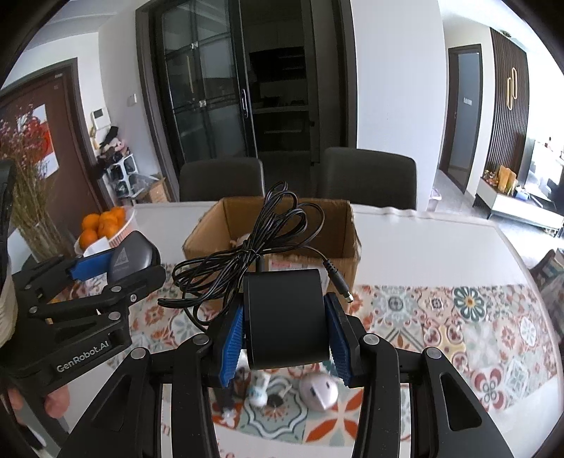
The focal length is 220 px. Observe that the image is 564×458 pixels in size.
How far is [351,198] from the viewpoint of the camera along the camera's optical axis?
76.2 cm

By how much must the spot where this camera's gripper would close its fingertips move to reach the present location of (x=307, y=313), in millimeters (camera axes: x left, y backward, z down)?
(-10, 26, -1)

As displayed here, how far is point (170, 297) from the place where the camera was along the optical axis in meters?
0.402

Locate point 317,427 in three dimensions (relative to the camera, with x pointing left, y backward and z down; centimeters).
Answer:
(-4.4, -21.1, 24.8)

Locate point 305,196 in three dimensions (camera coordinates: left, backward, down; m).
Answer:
(-0.196, -2.060, -0.450)

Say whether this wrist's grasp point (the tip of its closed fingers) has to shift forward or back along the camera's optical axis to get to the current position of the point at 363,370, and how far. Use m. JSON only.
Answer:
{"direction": "back", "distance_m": 0.066}

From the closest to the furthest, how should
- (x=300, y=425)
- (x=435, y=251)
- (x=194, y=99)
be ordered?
(x=300, y=425) < (x=435, y=251) < (x=194, y=99)

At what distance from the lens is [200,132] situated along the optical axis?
1472mm

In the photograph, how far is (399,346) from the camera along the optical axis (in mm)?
288

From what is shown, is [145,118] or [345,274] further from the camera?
[145,118]

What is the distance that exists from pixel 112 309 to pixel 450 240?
0.661m

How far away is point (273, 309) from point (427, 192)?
167.1 cm

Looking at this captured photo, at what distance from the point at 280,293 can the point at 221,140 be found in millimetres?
1684

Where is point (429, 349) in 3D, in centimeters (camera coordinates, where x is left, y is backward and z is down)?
(-5.6, -6.3, 4.2)

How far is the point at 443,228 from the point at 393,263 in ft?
0.815

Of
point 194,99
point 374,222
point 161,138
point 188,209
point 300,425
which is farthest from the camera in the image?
point 161,138

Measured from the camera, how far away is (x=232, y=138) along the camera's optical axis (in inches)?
58.22

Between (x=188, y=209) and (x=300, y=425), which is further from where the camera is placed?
(x=188, y=209)

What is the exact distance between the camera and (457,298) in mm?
332

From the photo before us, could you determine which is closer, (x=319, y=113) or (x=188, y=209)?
(x=188, y=209)

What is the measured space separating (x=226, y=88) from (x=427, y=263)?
1.573 m

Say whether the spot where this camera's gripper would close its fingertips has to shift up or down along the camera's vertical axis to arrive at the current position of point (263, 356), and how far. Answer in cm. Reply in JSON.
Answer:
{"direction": "down", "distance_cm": 1.8}

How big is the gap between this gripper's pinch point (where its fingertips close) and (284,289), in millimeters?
24

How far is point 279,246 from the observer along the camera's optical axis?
5.27 inches

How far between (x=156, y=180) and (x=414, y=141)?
2025mm

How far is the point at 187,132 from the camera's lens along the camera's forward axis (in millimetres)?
1480

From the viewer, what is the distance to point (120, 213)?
58.5cm
